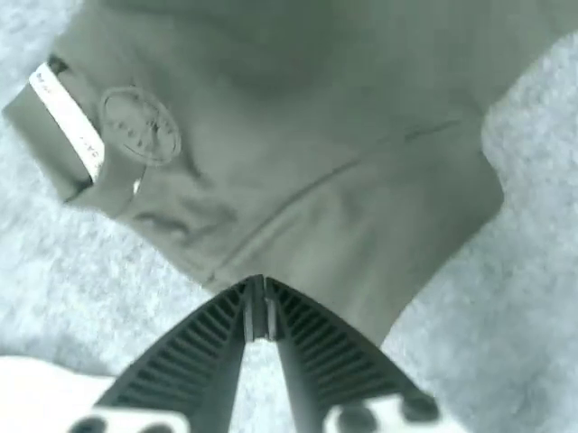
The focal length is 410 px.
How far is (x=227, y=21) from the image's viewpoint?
0.578 feet

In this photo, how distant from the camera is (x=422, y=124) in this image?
18.7 cm

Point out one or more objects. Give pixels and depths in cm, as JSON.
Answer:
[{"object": "collar label", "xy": [68, 117], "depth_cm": 17.5}]

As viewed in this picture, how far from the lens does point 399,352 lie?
8.97 inches

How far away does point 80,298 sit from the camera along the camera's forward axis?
0.225 m

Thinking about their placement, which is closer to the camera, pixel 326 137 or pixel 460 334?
pixel 326 137

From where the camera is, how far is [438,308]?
0.715ft

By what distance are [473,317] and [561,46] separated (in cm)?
13.6

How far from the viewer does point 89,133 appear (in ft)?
0.583

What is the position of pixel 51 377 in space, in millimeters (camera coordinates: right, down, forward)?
(-141, 96, 244)

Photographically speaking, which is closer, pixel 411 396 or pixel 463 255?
pixel 411 396

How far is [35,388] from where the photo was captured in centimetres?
24.9

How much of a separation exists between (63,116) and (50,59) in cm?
2.7

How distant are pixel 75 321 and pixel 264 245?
0.393 feet

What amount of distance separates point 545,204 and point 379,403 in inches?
6.55

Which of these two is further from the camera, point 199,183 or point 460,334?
point 460,334

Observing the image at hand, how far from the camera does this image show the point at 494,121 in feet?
0.609

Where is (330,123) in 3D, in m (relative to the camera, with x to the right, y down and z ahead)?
(0.020, -0.043, 0.188)
